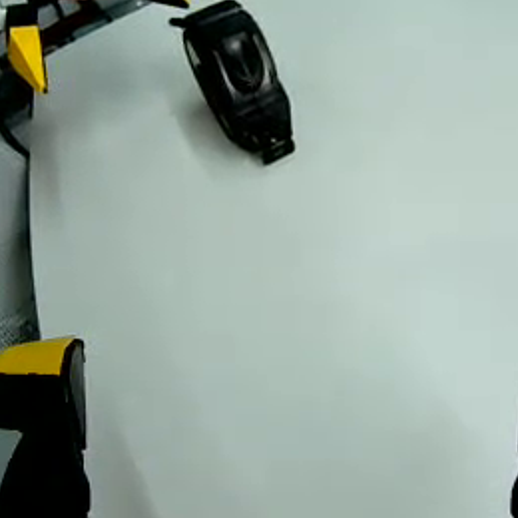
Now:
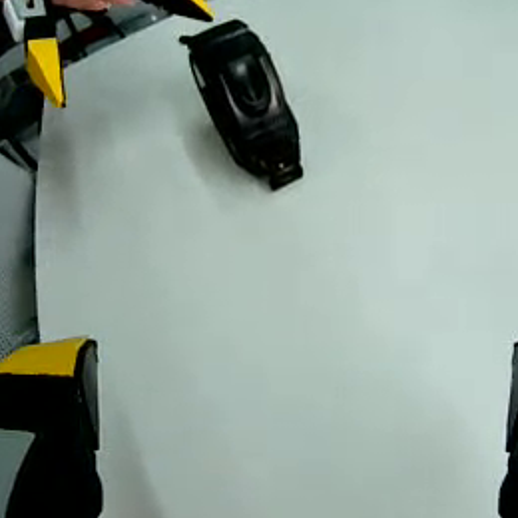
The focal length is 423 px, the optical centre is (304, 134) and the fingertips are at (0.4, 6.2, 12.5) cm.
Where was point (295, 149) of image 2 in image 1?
[286, 125]
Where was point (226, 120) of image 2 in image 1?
[219, 97]
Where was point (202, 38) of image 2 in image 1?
[194, 18]
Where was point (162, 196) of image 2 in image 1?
[155, 173]
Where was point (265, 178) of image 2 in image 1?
[258, 153]
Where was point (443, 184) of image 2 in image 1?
[431, 162]
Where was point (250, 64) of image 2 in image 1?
[243, 41]
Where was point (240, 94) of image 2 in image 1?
[234, 70]
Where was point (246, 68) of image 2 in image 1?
[240, 45]
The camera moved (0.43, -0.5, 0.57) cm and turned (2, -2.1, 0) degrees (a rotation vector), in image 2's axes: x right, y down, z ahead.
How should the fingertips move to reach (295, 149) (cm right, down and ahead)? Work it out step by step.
Same point in image 1: (286, 125)
Lens distortion: small
With the camera's turn undone = (286, 125) rotated by (-2, 2.1, 0) degrees = (302, 140)
Parallax in y = 140 - 149 = -9 px, too small to triangulate
Depth ≈ 26.5 cm
Right of the camera = (x - centre x) × depth / focal length = (295 - 304) × 26.5 / 423 = -0.6 cm
Down from the camera = (y - centre y) × depth / focal length = (149 - 134) × 26.5 / 423 = 0.9 cm
Offset = (right, down, depth) - fingertips = (-0.6, 0.9, 26.5) - (0.4, 6.2, 12.5) = (-1.0, -5.3, 14.0) cm
Would the fingertips close on that exact spot? no
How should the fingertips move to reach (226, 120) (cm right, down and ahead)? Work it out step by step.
Same point in image 1: (219, 97)
Lens distortion: small
With the camera's turn undone = (219, 97) rotated by (-2, 2.1, 0) degrees = (235, 112)
Parallax in x = 235 - 226 = 9 px, too small to triangulate
Depth ≈ 27.1 cm
Right of the camera = (x - centre x) × depth / focal length = (226 - 304) × 27.1 / 423 = -5.0 cm
Down from the camera = (y - centre y) × depth / focal length = (120 - 134) × 27.1 / 423 = -0.9 cm
Offset = (right, down, depth) - fingertips = (-5.0, -0.9, 27.1) - (0.4, 6.2, 12.5) = (-5.4, -7.1, 14.6) cm
Would the fingertips close on that exact spot? no
